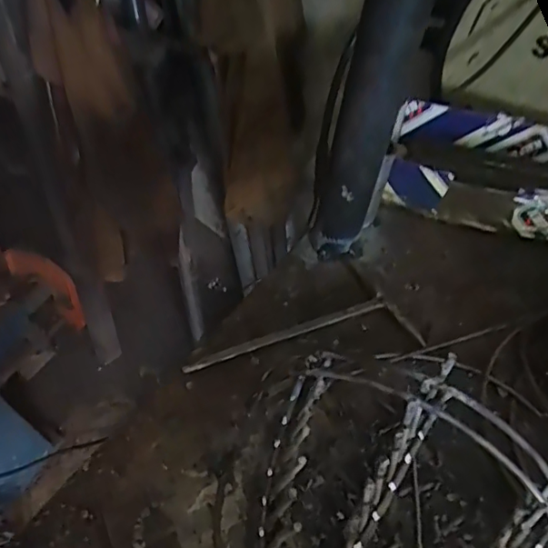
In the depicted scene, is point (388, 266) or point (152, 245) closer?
point (388, 266)

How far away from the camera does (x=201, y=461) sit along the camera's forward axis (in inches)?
17.08

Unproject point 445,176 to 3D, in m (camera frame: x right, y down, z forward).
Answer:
(0.180, -0.101, 0.602)

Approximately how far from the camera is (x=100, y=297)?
1.35 meters

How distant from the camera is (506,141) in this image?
68.6cm

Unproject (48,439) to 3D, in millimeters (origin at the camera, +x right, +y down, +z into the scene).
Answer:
(-526, 386, 1262)

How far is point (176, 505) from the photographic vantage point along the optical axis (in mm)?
406

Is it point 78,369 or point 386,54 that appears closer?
point 386,54

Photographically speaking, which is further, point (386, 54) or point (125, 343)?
point (125, 343)

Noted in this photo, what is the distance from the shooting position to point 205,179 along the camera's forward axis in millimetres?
1541

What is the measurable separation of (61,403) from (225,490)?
50.49 inches

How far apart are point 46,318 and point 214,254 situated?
567 millimetres

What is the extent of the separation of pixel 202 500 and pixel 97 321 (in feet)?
3.54

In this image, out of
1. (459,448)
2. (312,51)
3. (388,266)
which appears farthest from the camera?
(312,51)

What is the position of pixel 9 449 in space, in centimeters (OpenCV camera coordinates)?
(-58.8, 39.0, 119.8)

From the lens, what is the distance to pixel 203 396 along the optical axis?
0.47 m

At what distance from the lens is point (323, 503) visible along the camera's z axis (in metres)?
0.42

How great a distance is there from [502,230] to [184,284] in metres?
0.84

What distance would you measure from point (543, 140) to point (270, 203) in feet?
2.10

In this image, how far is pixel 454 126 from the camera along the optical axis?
0.70 m

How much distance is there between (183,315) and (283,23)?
0.73m

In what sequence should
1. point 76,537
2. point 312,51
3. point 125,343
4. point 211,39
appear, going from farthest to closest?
point 125,343 > point 312,51 > point 211,39 > point 76,537

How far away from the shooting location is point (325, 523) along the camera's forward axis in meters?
0.41
